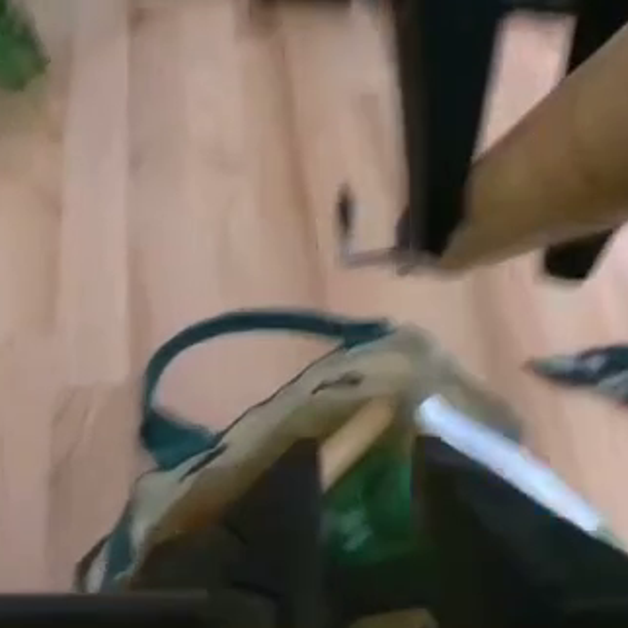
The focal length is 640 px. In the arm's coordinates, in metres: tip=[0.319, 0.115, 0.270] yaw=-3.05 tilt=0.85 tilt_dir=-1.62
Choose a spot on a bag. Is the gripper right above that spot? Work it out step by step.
Bag: pixel (387, 363)
Going straight down, the gripper lands at: (249, 617)
Offset right in the picture ≈ 0.053 m
Offset up in the picture ≈ 0.104 m
Picture right, in the arm's axes = (cos(yaw), sin(yaw)) = (cos(-3.05), sin(-3.05)) = (-0.996, -0.091)
Picture up, in the arm's axes = (-sin(yaw), cos(yaw)) = (0.091, -0.996)
Move = offset right × picture right + offset up × picture up = 0.053 × (-0.996, -0.091) + 0.104 × (0.091, -0.996) = (-0.043, -0.108) m
Target = tip + move = (0.319, 0.115) + (-0.043, -0.108) = (0.276, 0.007) m
Distance to move = √((-0.043)² + (-0.108)²) = 0.116 m
Lined up (within 0.02 m)? 0.116 ≥ 0.02, so no
